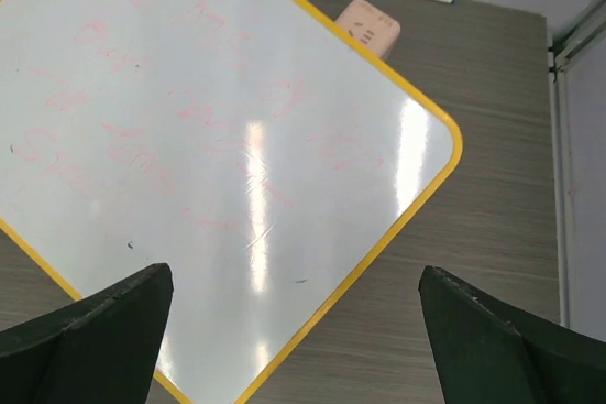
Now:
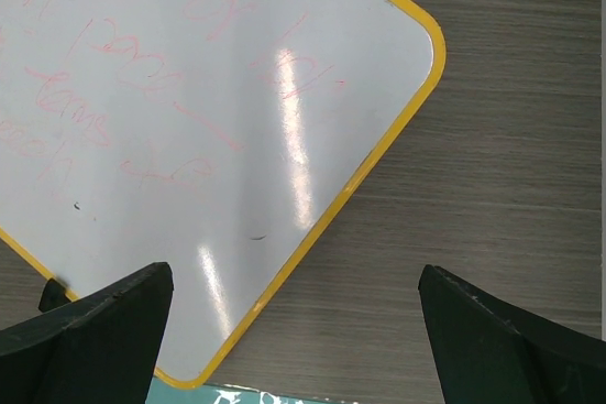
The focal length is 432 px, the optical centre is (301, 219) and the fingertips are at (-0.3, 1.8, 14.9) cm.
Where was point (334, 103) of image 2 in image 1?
[374, 176]
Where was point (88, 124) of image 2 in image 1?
[154, 175]
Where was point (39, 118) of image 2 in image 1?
[106, 165]
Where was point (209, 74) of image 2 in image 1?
[271, 143]
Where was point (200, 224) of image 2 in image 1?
[249, 267]
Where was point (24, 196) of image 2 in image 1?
[78, 233]
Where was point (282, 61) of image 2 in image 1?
[334, 139]
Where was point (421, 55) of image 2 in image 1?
[444, 146]
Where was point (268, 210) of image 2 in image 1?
[312, 258]
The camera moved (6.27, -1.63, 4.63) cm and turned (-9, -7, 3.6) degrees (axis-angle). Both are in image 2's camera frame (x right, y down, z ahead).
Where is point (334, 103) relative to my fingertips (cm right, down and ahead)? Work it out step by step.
Match in image 1: (374, 176)
Lens distortion: small
With the camera's turn undone = (374, 176) rotated by (9, 7, -3.6) degrees = (428, 97)
Disparity in x = 428 - 334 = 94 px
Pixels from centre = 428 - 301 = 127 px
Depth = (focal length * move right - pixels from centre * move ahead) / disparity = (432 * 6.27 - 127 * 4.63) / 94 = (2708.64 - 588.01) / 94 = 2120.63 / 94 = 22.6 cm
Right of the camera = (x - centre x) * depth / focal length = (334 - 301) * 22.6 / 432 = 1.7 cm
Down from the camera = (y - centre y) * depth / focal length = (103 - 219) * 22.6 / 432 = -6.1 cm
Offset = (right, down, depth) - fingertips = (1.7, -6.1, 22.6) - (-0.3, 1.8, 14.9) = (2.0, -7.9, 7.7) cm
If I closed now, would that point be between the fingertips? no
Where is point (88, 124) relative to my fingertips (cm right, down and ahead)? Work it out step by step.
Match in image 1: (154, 175)
Lens distortion: small
With the camera's turn undone = (154, 175) rotated by (9, 7, -3.6) degrees = (203, 115)
Disparity in x = 203 - 88 = 115 px
Pixels from centre = 203 - 301 = -98 px
Depth = (focal length * move right - pixels from centre * move ahead) / disparity = (432 * 6.27 - (-98) * 4.63) / 115 = (2708.64 - (-453.74)) / 115 = 3162.38 / 115 = 27.5 cm
Right of the camera ~ -13.7 cm
Down from the camera ~ -6.1 cm
Offset = (right, down, depth) - fingertips = (-13.7, -6.1, 27.5) - (-0.3, 1.8, 14.9) = (-13.4, -7.9, 12.6) cm
If I closed now, would that point be between the fingertips? no
